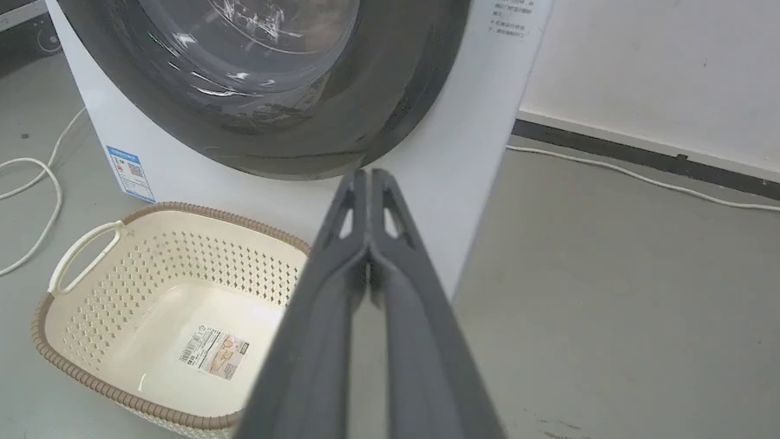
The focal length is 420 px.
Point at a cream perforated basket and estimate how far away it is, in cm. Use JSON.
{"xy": [154, 329], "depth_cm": 60.4}
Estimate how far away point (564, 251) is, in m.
0.752
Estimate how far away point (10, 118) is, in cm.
100.5
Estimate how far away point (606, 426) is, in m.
0.533
